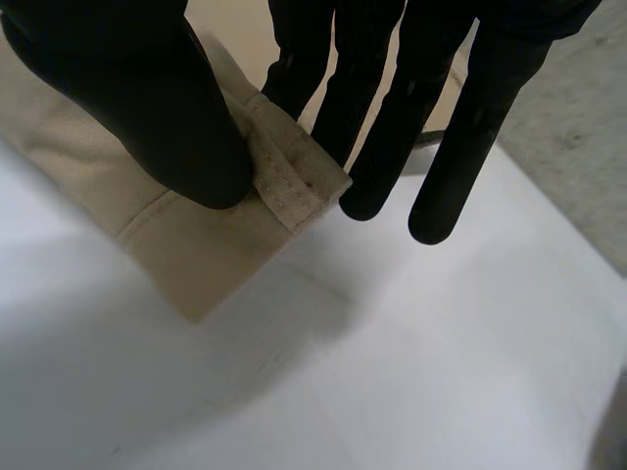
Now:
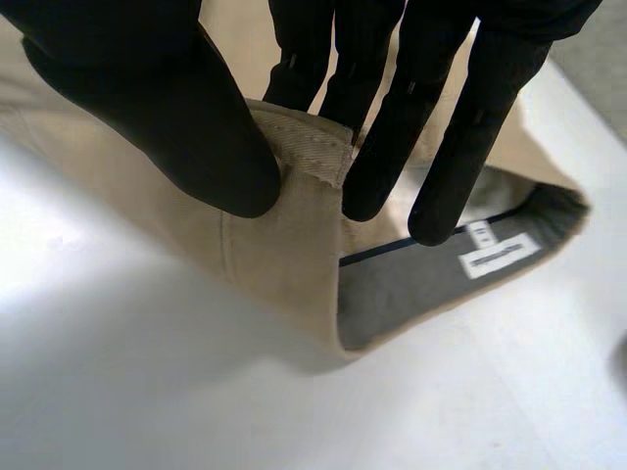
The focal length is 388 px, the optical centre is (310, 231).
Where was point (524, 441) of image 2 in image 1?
out of view
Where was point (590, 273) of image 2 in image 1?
[523, 353]
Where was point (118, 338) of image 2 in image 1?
out of view
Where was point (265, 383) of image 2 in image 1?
out of view
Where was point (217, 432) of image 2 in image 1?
out of view
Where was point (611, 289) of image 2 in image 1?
[550, 372]
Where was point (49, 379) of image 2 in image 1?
out of view
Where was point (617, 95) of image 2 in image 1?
[521, 148]
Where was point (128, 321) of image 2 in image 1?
out of view
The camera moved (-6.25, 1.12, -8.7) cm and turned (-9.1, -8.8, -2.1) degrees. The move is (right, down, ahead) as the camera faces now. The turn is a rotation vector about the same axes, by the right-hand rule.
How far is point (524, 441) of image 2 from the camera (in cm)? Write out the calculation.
Same point in image 1: out of view, so can't triangulate
Estimated depth ≈ 24.6 cm
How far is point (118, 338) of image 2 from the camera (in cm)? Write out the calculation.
Same point in image 1: out of view, so can't triangulate
Estimated depth ≈ 19.2 cm
